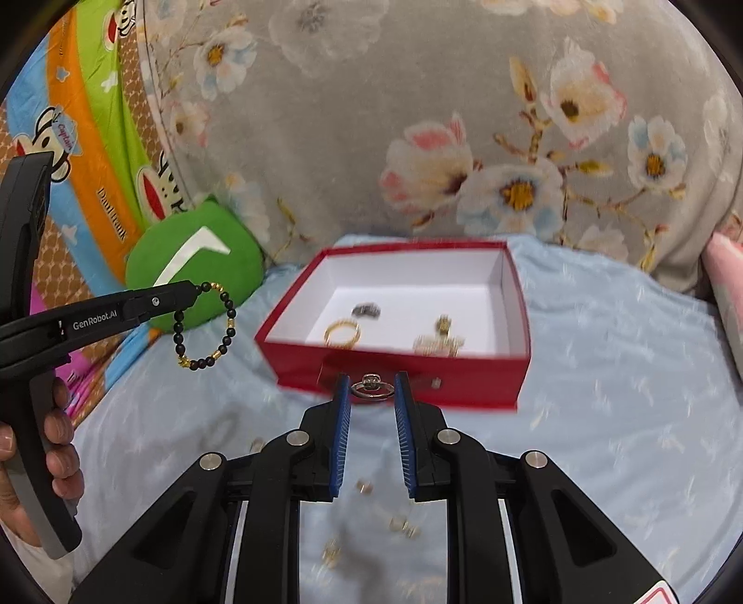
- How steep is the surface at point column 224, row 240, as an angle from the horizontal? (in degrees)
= 54
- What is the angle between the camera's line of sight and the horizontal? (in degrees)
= 32
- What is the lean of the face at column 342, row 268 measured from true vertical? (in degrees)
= 2
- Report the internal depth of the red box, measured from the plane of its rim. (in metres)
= 0.09
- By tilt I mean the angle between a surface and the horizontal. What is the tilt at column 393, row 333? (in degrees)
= 5
